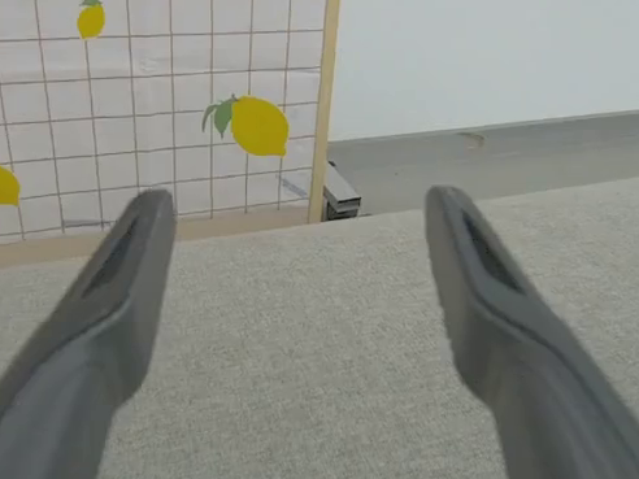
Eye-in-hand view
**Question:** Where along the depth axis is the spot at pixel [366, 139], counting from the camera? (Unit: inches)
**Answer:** 45.1 inches or so.

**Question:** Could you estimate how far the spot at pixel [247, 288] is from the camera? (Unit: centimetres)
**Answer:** Close to 30.8 centimetres.

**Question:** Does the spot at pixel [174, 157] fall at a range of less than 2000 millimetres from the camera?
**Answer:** Yes

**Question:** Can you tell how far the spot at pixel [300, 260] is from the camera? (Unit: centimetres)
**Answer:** Roughly 33.2 centimetres from the viewpoint.

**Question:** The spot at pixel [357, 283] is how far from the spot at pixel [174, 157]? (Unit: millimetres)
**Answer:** It comes to 569 millimetres.

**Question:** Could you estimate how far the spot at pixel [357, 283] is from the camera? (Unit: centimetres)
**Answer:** 31.7 centimetres, roughly.

